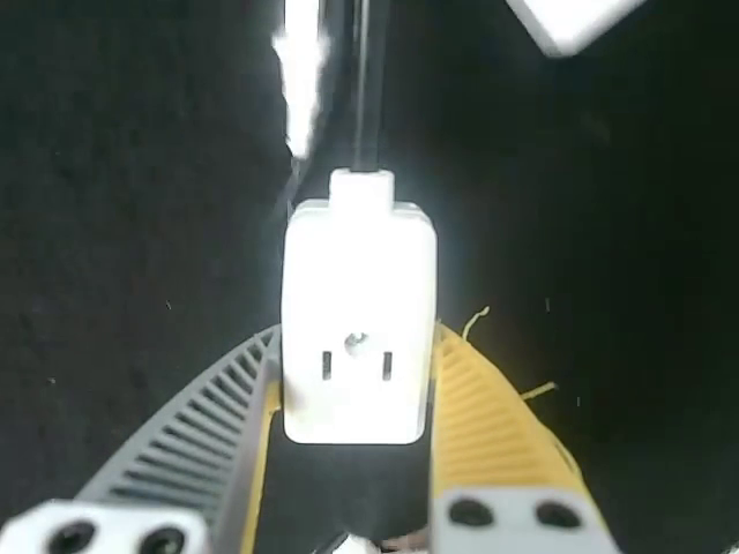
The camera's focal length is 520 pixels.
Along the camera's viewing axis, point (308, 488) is 25.9 centimeters out.
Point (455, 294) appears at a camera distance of 21.4 centimeters.
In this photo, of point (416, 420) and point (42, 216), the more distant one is point (42, 216).
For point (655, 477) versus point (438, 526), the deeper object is point (655, 477).
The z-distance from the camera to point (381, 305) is 11.5 centimeters.
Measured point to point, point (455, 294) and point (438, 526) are 14.6 centimeters apart.
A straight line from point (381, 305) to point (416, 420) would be 3.1 centimeters long.
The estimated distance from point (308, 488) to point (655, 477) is 17.2 centimeters.
